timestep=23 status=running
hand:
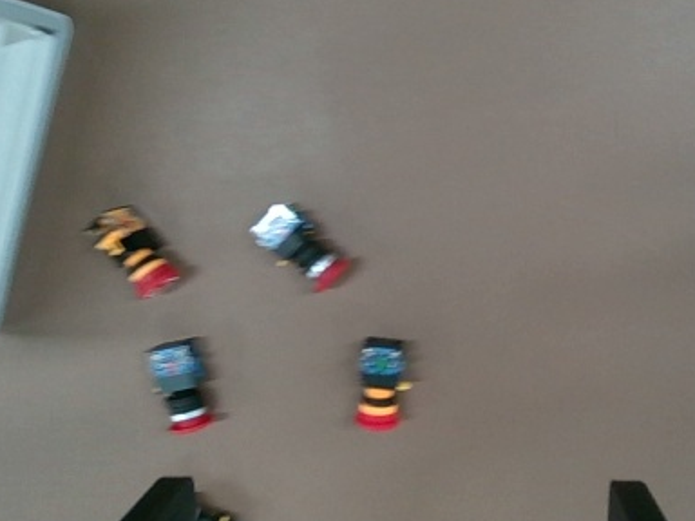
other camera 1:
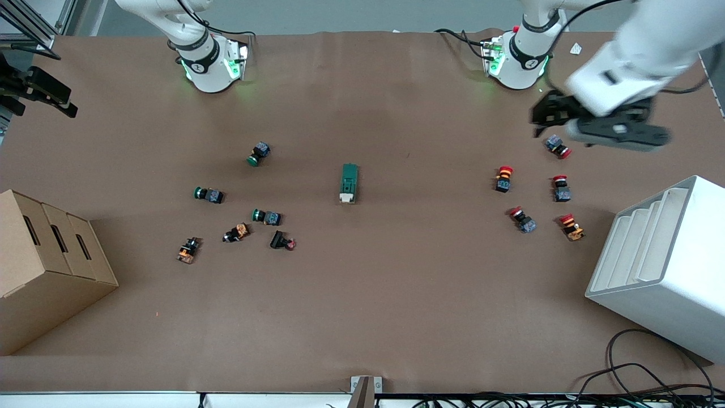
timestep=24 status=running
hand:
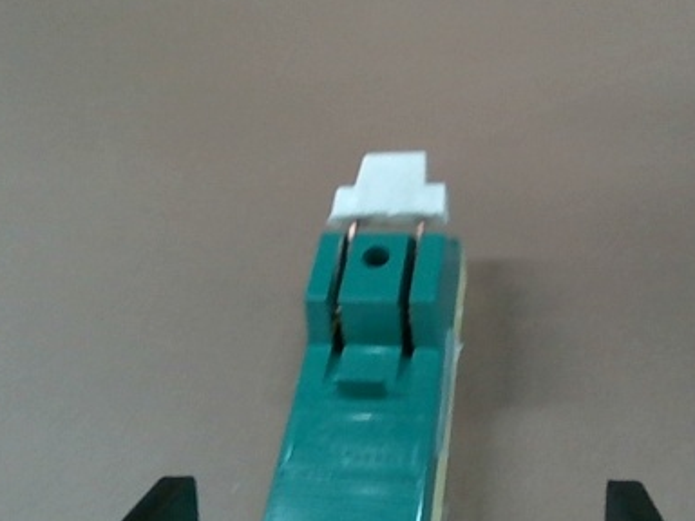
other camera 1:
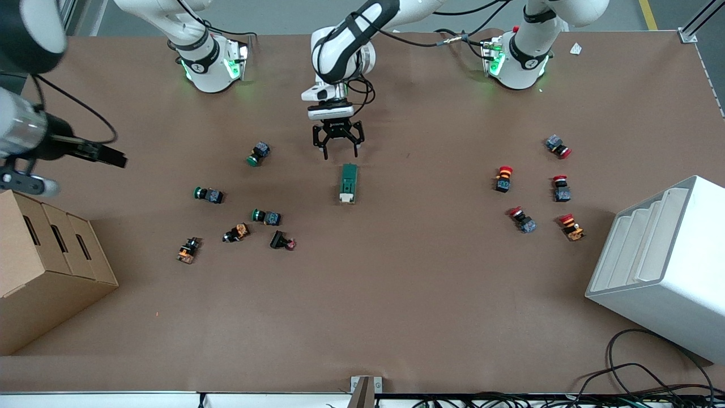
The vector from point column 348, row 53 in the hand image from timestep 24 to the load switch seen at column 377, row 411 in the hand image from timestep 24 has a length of 234 mm.
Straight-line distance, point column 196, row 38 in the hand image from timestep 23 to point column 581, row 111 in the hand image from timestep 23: 327 mm.
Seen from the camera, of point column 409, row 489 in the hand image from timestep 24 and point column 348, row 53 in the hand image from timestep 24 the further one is point column 348, row 53 in the hand image from timestep 24.
